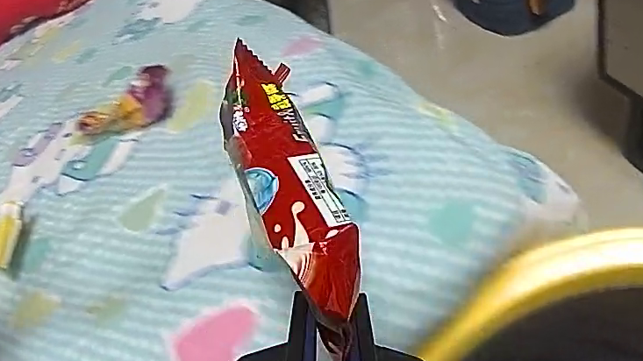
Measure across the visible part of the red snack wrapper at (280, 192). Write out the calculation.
Physical size ≈ 2.0 cm
Edge pixels: (255, 204), (328, 172)
Size in the image = √((328 − 255)² + (204 − 172)²) = 80 px
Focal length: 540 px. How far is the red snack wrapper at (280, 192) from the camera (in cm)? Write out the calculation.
Depth = focal length × physical size ÷ size in the image = 540 × 2.0 ÷ 80 = 13.5 cm
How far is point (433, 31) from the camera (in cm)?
132.2
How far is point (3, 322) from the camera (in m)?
0.23
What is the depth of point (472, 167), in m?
0.23
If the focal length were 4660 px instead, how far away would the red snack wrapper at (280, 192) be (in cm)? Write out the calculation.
Depth = focal length × physical size ÷ size in the image = 4660 × 2.0 ÷ 80 = 116.5 cm
